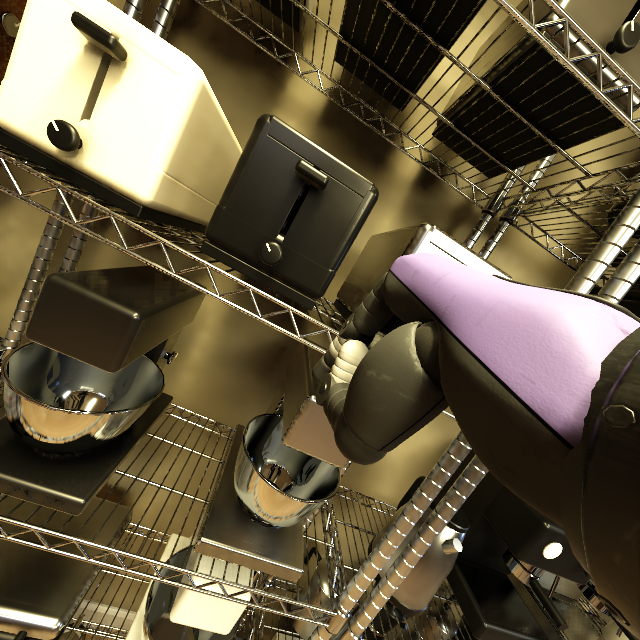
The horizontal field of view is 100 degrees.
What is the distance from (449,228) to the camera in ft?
2.338

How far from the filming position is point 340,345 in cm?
15.2

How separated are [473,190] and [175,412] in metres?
0.968

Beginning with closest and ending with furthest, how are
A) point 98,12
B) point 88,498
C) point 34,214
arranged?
point 98,12, point 88,498, point 34,214

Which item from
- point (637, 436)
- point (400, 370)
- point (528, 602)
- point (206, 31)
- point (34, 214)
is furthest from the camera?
point (528, 602)

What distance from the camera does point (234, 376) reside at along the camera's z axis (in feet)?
2.474

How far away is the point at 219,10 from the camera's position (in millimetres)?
560

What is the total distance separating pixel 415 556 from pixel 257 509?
270 mm

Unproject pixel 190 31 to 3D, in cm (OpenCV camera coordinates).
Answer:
(-27.2, -60.6, 56.3)

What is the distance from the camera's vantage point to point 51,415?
34.7 cm

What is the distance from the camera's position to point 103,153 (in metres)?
0.294

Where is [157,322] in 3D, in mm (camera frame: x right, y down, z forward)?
(-246, 4, 406)

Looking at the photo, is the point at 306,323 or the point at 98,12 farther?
the point at 306,323

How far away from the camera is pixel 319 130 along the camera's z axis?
629 millimetres

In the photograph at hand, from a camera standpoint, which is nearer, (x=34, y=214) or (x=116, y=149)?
(x=116, y=149)

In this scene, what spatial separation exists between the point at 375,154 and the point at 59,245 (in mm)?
785

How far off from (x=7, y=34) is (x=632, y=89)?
922 millimetres

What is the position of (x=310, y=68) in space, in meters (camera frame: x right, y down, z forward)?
(-0.021, -0.561, 0.599)

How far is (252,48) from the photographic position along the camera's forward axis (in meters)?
0.580

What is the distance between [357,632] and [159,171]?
2.549ft

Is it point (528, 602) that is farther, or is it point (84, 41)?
point (528, 602)

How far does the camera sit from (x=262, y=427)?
57.0cm

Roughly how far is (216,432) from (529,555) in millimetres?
770
